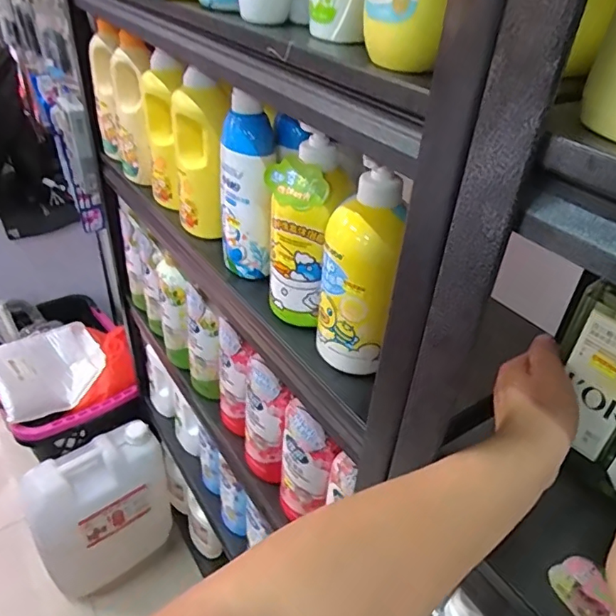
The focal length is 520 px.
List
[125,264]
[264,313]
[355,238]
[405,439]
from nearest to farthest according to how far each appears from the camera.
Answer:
1. [405,439]
2. [355,238]
3. [264,313]
4. [125,264]

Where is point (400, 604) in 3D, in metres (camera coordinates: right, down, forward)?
(0.055, 0.177, 0.312)

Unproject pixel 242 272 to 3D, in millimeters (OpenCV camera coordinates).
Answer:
(-86, -47, 689)

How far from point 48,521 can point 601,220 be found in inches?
55.33

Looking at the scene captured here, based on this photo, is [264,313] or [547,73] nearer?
[547,73]

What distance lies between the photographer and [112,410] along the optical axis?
4.899ft

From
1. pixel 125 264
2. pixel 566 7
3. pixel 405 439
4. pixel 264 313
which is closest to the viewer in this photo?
pixel 566 7

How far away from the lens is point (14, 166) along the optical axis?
181.9 cm

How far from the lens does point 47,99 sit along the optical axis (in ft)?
4.192

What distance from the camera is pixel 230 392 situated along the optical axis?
873 mm

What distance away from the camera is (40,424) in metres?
1.407

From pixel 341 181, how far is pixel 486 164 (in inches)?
10.77

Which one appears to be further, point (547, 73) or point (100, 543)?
point (100, 543)

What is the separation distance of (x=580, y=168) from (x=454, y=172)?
0.239 ft

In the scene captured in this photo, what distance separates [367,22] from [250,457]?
671mm

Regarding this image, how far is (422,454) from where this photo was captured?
0.409 metres

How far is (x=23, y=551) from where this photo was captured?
63.14 inches

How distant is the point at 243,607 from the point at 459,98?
11.85 inches

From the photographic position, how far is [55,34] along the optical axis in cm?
106.7

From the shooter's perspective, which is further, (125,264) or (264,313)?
(125,264)

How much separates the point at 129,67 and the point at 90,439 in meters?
1.060

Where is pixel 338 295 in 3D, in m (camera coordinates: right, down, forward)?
(0.030, -0.012, 0.503)

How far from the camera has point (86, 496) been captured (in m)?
1.325
